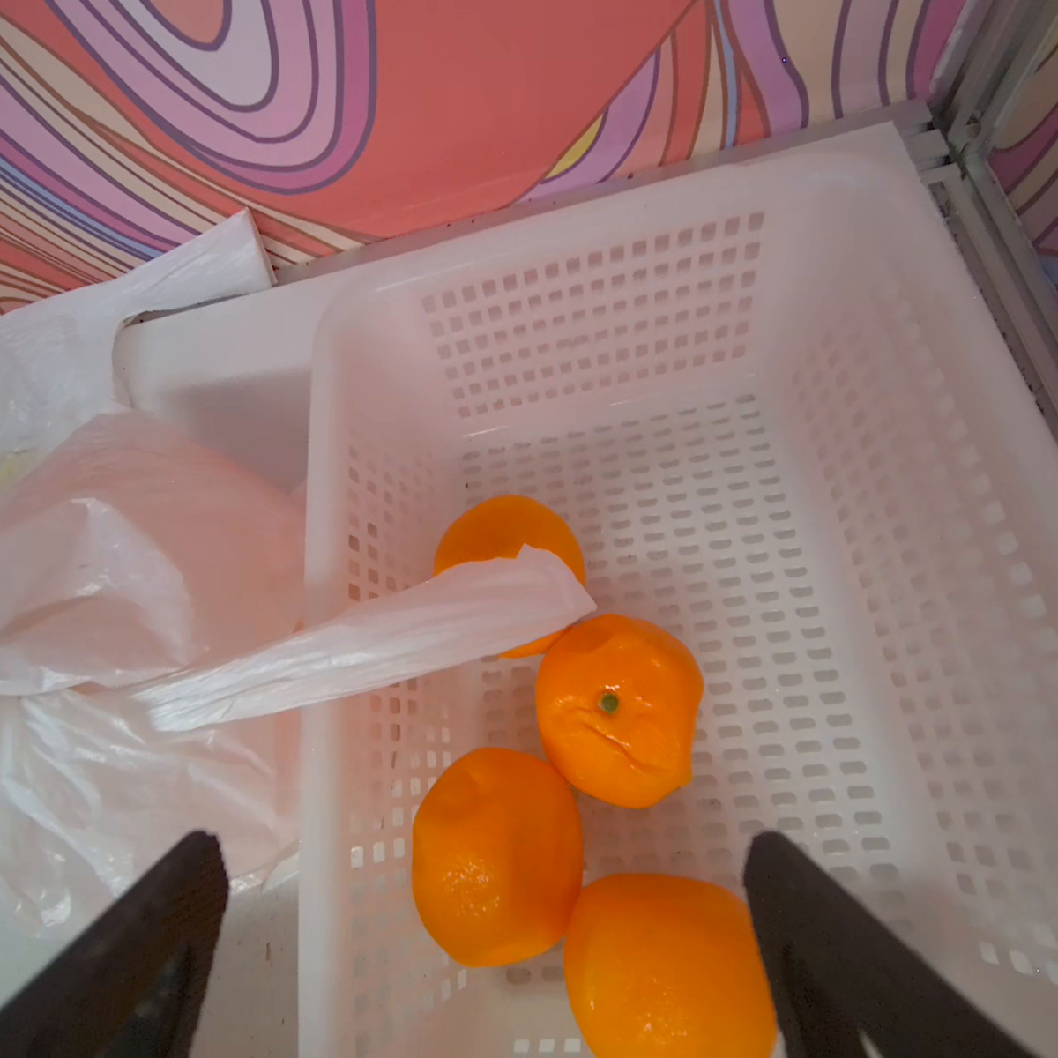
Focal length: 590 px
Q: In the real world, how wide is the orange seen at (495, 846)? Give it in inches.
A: 2.7 inches
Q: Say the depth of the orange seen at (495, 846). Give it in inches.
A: 8.8 inches
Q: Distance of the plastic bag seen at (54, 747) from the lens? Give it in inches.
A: 7.4 inches
